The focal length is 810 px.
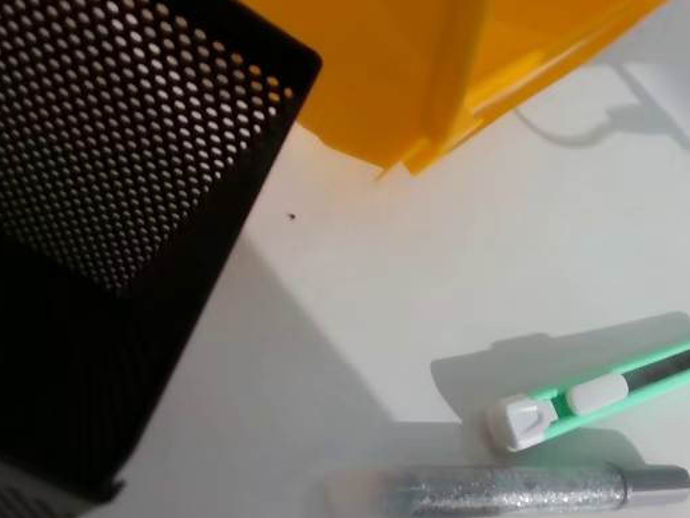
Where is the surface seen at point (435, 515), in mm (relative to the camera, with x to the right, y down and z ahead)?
(25, 71, 228)

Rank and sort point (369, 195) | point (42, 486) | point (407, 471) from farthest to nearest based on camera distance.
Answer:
point (369, 195) → point (407, 471) → point (42, 486)

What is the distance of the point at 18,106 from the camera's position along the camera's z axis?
0.495 ft

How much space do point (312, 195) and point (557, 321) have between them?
9.8 cm

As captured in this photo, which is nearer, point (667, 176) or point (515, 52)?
point (515, 52)

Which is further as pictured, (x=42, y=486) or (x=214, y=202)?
(x=214, y=202)

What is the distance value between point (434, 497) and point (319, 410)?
4.0 centimetres

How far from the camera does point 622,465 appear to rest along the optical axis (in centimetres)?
26.2

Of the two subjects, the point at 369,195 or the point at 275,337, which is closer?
the point at 275,337

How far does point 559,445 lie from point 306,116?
13.0cm

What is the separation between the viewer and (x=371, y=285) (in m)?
0.250

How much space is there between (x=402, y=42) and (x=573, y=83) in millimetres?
166

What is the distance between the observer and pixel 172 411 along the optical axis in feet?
0.665

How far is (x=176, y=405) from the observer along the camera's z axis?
0.204m

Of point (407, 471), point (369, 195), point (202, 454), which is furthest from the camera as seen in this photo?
point (369, 195)

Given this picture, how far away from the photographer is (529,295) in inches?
11.14

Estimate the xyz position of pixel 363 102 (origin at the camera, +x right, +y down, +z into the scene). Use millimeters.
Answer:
(5, -43, 220)

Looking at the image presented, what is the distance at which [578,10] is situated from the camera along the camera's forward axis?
0.268m

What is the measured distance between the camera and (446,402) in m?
0.247

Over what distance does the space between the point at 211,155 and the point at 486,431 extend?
0.143 metres

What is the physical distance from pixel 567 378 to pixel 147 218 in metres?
0.166

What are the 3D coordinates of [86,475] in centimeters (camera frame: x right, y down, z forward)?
(-2.7, 2.2, 8.4)

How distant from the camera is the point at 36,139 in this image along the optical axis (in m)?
0.157
